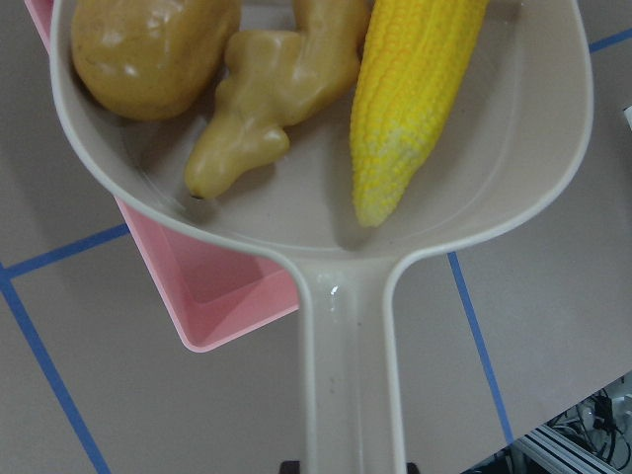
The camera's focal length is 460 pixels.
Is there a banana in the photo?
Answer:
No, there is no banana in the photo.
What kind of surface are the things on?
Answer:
A grey surface with blue lines
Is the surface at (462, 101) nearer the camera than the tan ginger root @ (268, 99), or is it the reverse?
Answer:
The tan ginger root @ (268, 99).
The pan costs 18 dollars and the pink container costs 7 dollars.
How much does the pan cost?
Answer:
The pan costs 18 dollars.
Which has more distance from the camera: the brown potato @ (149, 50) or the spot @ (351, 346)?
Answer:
The brown potato.
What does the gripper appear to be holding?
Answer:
It appears to be holding the handle of a pale pan.
